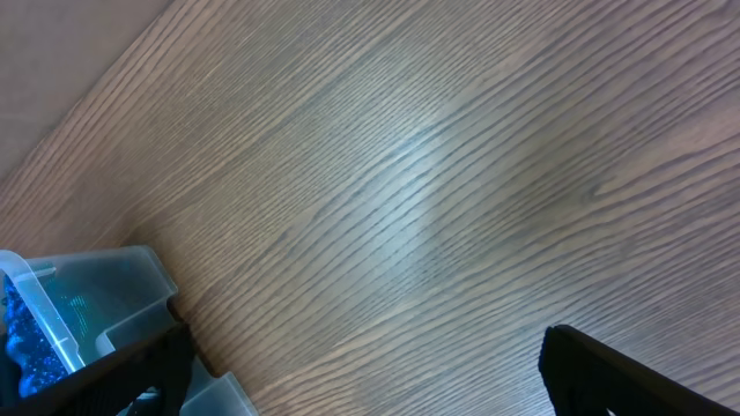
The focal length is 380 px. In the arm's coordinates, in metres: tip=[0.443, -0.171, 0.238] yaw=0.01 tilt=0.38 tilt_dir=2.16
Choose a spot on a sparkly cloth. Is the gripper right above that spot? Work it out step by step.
Sparkly cloth: pixel (29, 350)
Going straight down, the gripper lands at: (427, 215)
Offset right in the image ≈ -0.311 m
Offset up in the image ≈ -0.107 m
Image right, in the arm's axes = (cos(yaw), sin(yaw)) = (cos(0.01), sin(0.01)) = (1.000, 0.010)
Image up, in the arm's axes = (-sin(yaw), cos(yaw)) = (-0.010, 1.000)
Move = offset right · image right + offset up · image up = -0.311 · (1.000, 0.010) + (-0.107) · (-0.010, 1.000) = (-0.310, -0.110) m
Goal = tip + move = (0.443, -0.171) + (-0.310, -0.110) = (0.133, -0.281) m
Distance to move = √((-0.310)² + (-0.110)²) = 0.329 m
Lined up (within 0.02 m)? 0.329 ≥ 0.02, so no
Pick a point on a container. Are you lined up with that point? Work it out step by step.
Container: pixel (96, 294)
Going straight down, the gripper lands at: (427, 215)
Offset right in the image ≈ -0.285 m
Offset up in the image ≈ -0.070 m
Image right, in the arm's axes = (cos(yaw), sin(yaw)) = (cos(0.01), sin(0.01)) = (1.000, 0.010)
Image up, in the arm's axes = (-sin(yaw), cos(yaw)) = (-0.010, 1.000)
Move = offset right · image right + offset up · image up = -0.285 · (1.000, 0.010) + (-0.070) · (-0.010, 1.000) = (-0.284, -0.073) m
Goal = tip + move = (0.443, -0.171) + (-0.284, -0.073) = (0.159, -0.244) m
Distance to move = √((-0.284)² + (-0.073)²) = 0.293 m
Lined up (within 0.02 m)? 0.293 ≥ 0.02, so no
